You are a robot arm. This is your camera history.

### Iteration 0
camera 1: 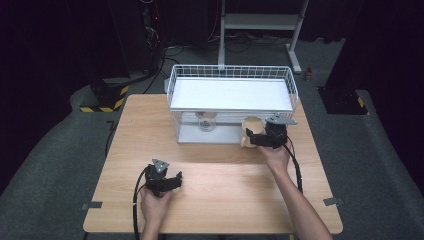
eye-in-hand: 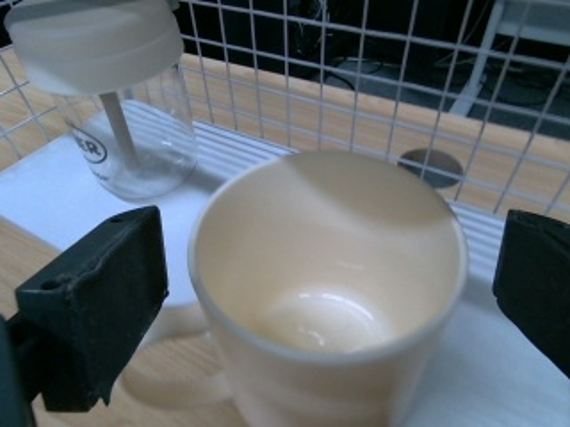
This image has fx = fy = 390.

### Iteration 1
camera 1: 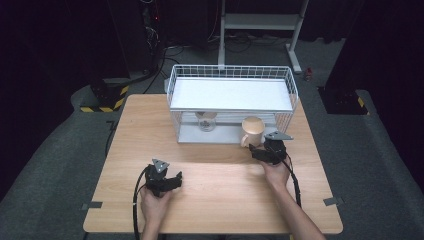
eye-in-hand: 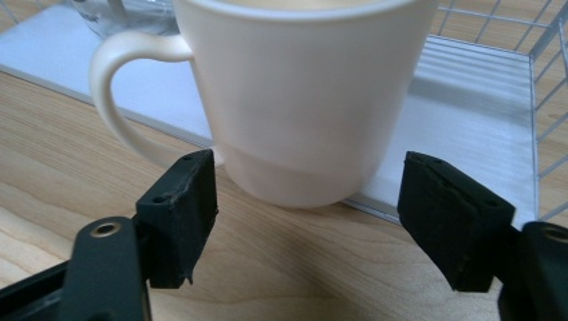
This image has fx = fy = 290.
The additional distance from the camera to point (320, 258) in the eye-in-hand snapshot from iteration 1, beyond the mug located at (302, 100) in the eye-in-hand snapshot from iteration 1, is 0.052m.
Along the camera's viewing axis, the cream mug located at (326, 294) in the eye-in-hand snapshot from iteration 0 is 0.186m out.
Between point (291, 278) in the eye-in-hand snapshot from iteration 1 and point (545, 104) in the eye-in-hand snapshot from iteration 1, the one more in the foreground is point (291, 278) in the eye-in-hand snapshot from iteration 1.
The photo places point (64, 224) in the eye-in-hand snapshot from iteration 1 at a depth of 0.154m.
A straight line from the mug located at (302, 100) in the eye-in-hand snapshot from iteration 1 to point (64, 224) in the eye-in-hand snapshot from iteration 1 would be 0.149m long.
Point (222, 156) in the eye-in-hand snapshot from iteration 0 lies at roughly 0.292m from the camera.
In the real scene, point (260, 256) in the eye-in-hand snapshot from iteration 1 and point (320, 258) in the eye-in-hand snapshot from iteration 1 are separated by 0.029m, point to point.
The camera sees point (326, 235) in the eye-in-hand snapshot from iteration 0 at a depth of 0.168m.
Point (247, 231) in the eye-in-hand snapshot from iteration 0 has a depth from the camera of 0.156m.
